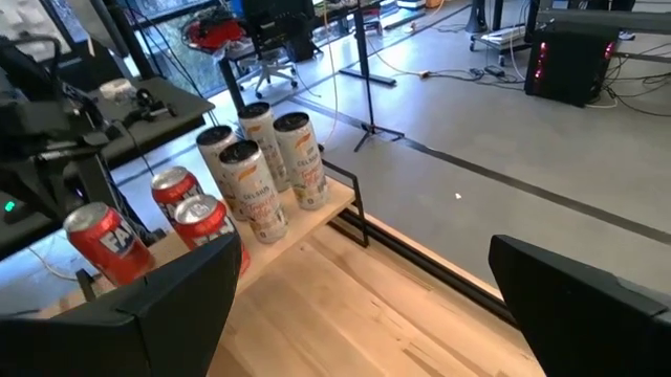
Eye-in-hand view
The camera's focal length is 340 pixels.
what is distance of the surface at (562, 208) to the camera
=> 1.785 m
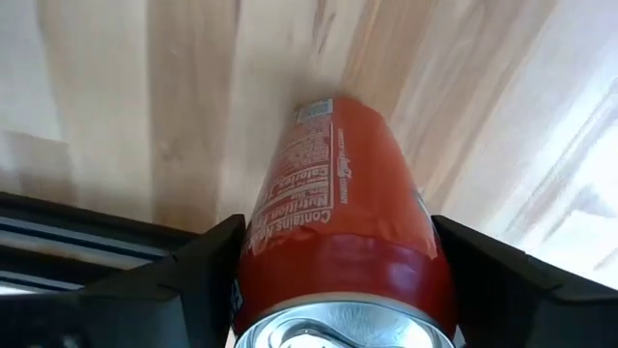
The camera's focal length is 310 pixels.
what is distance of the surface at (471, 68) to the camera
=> 0.154 m
